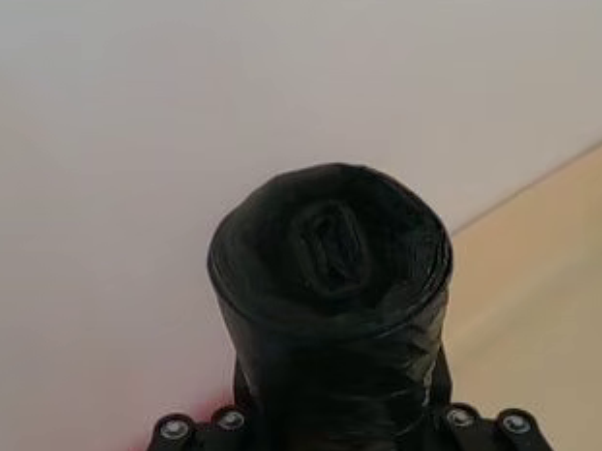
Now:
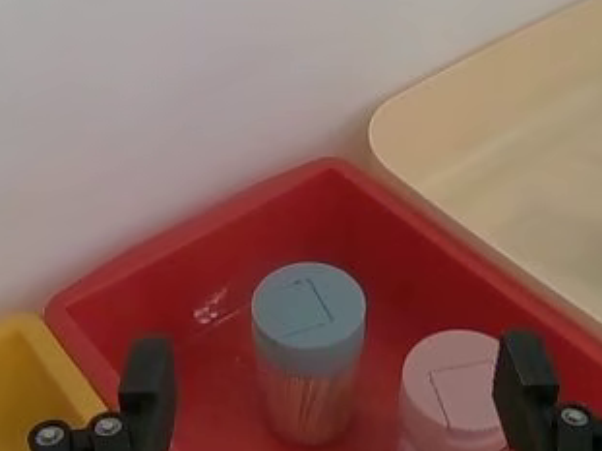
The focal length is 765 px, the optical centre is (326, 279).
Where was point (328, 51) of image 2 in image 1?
hidden
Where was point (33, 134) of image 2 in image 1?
[20, 380]
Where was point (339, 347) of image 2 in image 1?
out of view
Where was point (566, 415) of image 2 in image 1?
on the gripper
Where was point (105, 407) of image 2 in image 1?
out of view
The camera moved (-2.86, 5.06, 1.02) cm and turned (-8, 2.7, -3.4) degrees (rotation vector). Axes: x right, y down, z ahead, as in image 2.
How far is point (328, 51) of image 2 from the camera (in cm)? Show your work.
Same point in image 1: hidden, so can't triangulate
Estimated depth ~ 41.2 cm
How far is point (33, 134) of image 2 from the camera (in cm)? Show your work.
Same point in image 1: (20, 380)
Lens distortion: small
Corrected for the turn = (20, 380) rotated by (8, -2.7, 3.4) degrees = (-23, 254)
Shift in y = 254 - 134 = 120 px
Pixels from centre = 254 - 279 = -25 px
Depth = (focal length * move down - pixels from centre * move ahead) / shift = (765 * 5.06 - (-25) * 1.02) / 120 = (3870.9 - (-25.5)) / 120 = 3896.4 / 120 = 32.5 cm
